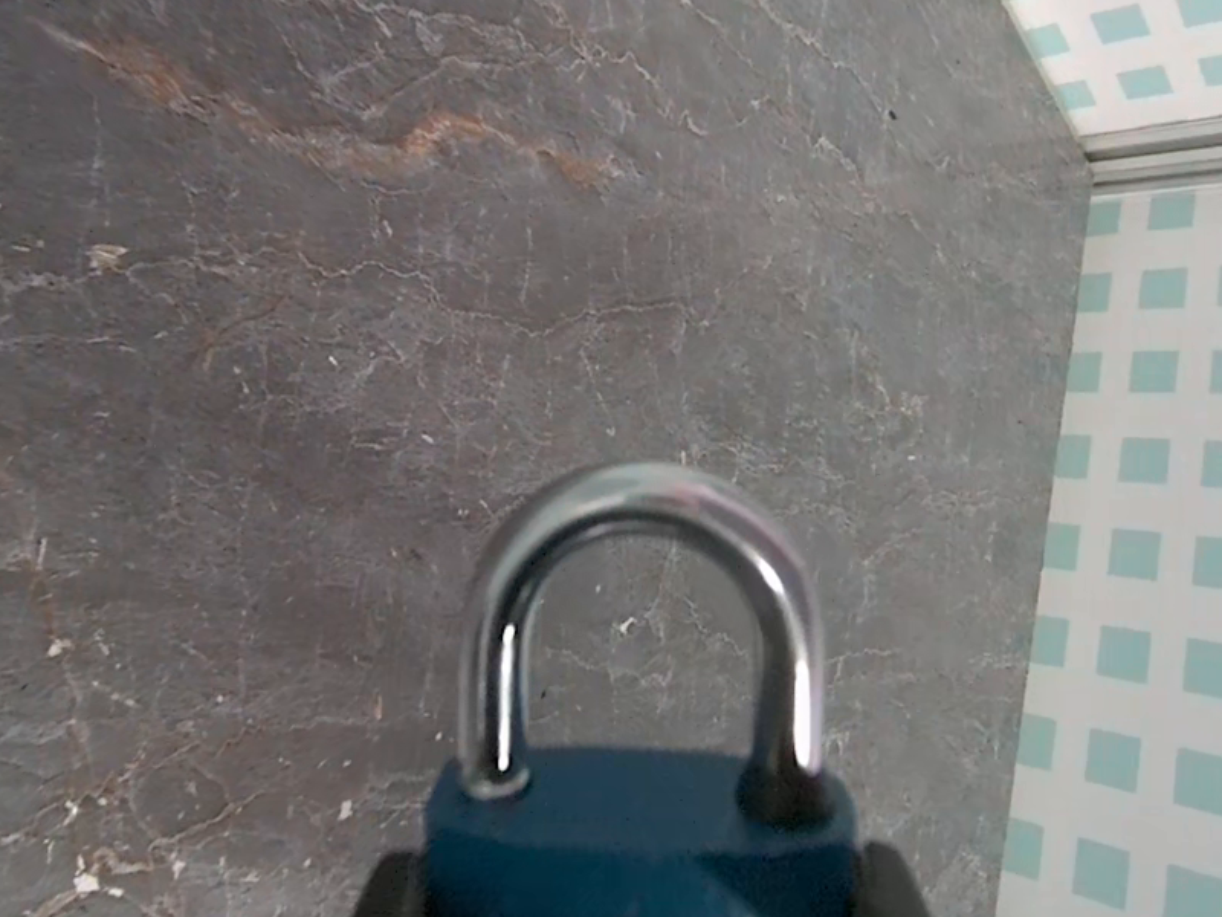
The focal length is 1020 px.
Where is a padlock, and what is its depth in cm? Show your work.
Location: (637, 882)
Opposite edges: (426, 846), (853, 846)
Size in pixels = 853 − 426 = 427 px
Physical size ≈ 3.5 cm
Depth = focal length × physical size ÷ size in pixels = 1020 × 3.5 ÷ 427 = 8.4 cm
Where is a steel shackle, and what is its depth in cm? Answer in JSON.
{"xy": [617, 500], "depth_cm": 8.7}
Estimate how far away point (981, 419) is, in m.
0.58
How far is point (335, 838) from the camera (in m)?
0.27
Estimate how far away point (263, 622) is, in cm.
25.2
